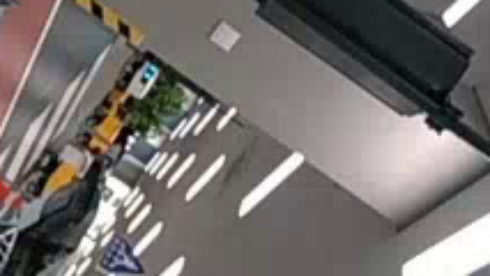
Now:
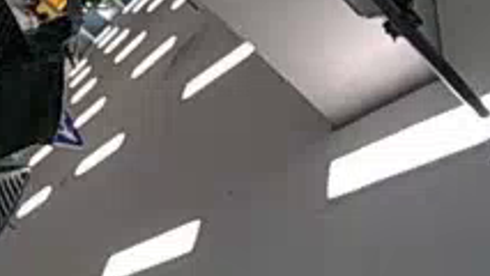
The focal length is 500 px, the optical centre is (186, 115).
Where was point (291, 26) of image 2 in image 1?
[336, 132]
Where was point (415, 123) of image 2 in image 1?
[482, 214]
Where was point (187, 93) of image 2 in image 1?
[243, 209]
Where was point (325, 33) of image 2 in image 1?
[371, 136]
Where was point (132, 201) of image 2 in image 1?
out of view
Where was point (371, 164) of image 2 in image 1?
[445, 263]
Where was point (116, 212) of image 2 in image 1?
out of view
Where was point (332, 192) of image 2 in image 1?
out of view
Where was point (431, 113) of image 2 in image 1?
out of view
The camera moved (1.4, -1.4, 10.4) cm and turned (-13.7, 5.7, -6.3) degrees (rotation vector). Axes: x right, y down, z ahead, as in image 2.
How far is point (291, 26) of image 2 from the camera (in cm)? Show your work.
In image 1: (336, 132)
Lens distortion: small
With the camera's turn undone = (336, 132) rotated by (13.7, -5.7, 6.3) degrees = (289, 26)
Parallax in x = 289 - 291 = -2 px, too small to triangulate
Depth ≈ 268.2 cm
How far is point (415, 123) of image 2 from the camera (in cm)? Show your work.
In image 1: (482, 214)
Lens distortion: small
With the camera's turn undone = (482, 214) rotated by (13.7, -5.7, 6.3) degrees = (407, 118)
Parallax in x = 407 - 415 = -8 px, too small to triangulate
Depth ≈ 248.8 cm
